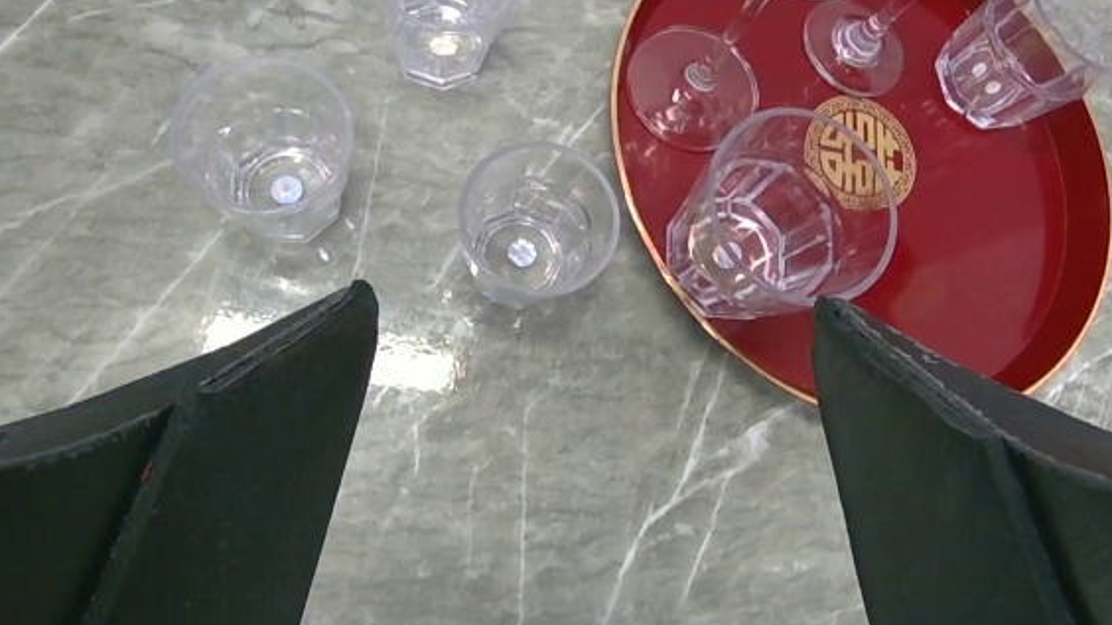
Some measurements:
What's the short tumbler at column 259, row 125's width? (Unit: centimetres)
Somewhere near 7.8 cm.
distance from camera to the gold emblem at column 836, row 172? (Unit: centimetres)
It's 35.3 cm away.
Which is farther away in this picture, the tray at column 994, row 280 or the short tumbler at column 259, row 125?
The tray, I'd say.
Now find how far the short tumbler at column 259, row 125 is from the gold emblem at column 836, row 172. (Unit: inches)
10.4 in
